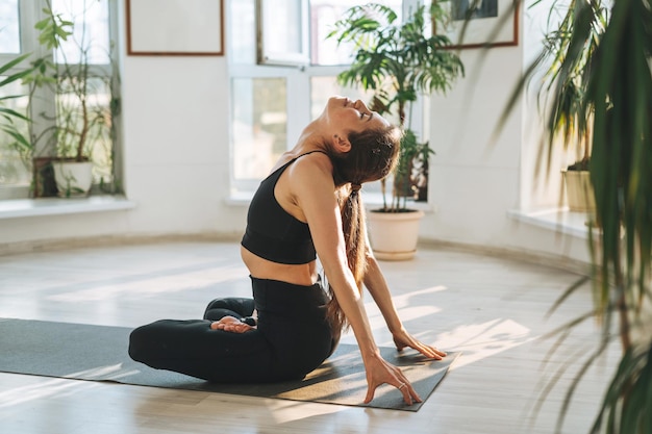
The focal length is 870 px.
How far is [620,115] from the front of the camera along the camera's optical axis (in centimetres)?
82

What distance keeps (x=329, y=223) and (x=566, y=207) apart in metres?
3.02

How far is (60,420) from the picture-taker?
242cm

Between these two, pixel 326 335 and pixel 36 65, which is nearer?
pixel 326 335

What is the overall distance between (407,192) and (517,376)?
10.0ft

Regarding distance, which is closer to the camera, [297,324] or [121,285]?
[297,324]

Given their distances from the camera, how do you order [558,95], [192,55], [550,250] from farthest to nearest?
[192,55], [550,250], [558,95]

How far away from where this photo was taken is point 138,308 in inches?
151

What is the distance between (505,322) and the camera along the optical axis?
140 inches

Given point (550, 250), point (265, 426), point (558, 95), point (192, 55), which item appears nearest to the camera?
point (558, 95)

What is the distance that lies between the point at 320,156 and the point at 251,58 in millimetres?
3596

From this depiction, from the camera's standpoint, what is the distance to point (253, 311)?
3.07 metres

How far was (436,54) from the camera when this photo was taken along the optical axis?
15.7 ft

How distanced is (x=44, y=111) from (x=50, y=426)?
3848mm

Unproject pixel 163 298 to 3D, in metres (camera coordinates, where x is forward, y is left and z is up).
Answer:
(4.06, 0.76, -0.38)

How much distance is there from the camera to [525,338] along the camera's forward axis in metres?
3.29

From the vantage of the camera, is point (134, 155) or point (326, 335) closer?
point (326, 335)

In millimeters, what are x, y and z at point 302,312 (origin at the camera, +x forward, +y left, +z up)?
(2668, 72, -294)

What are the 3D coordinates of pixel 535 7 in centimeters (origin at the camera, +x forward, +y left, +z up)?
(511, -123, 123)

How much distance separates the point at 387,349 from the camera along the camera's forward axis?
3.12 metres

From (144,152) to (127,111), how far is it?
0.29 m

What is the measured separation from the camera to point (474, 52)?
5191mm

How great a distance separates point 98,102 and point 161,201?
811mm
